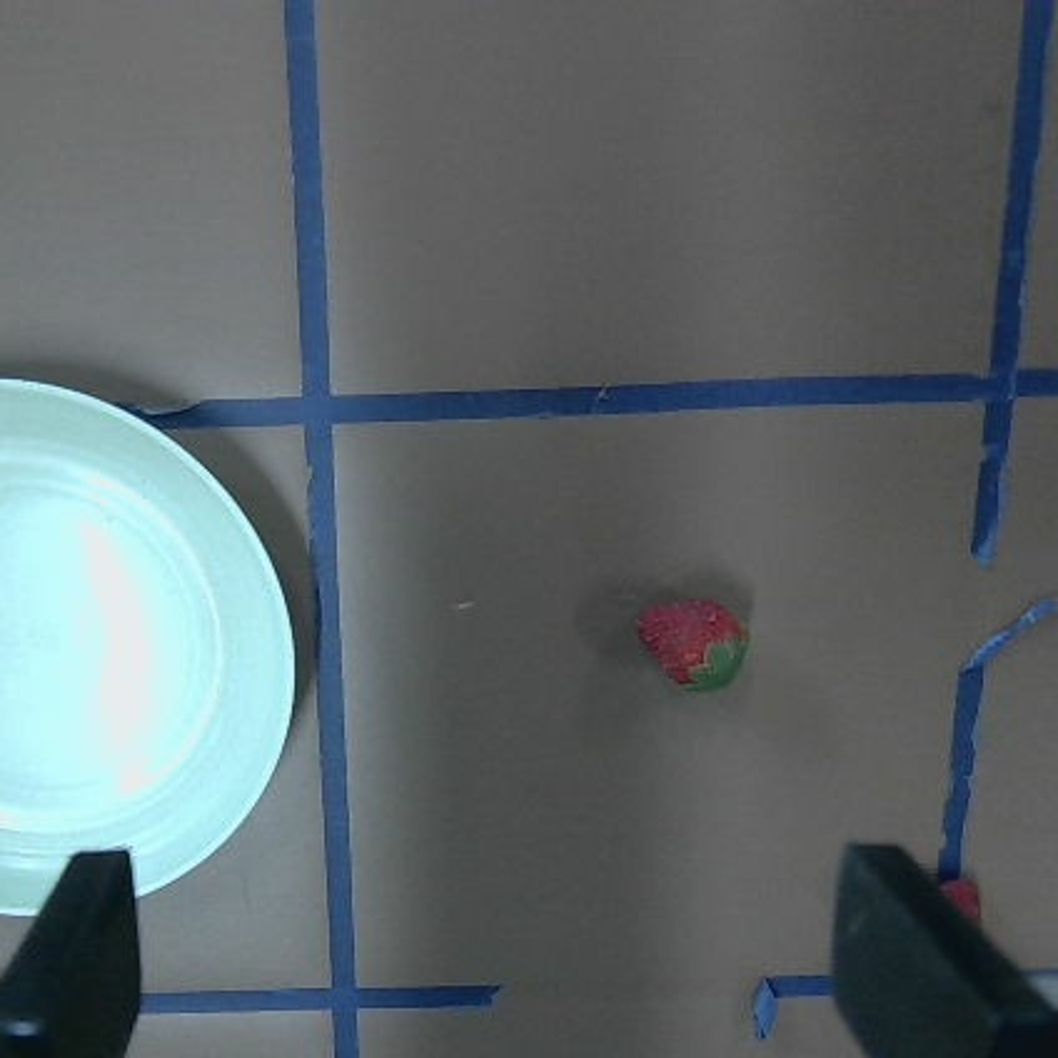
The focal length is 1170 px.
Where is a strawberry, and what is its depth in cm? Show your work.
Location: (697, 642)
Endpoints: (668, 604), (728, 681)
Size in pixels = sqrt((728 - 668)^2 + (681 - 604)^2) = 98 px
Real size ≈ 3.5 cm
Distance from the camera = focal length * real size / size in pixels = 1170 * 3.5 / 98 = 41.8 cm
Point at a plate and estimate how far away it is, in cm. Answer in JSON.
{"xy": [16, 660], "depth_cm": 42.9}
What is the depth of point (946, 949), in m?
0.118
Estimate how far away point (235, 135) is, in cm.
38.5
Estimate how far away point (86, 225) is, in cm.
39.3
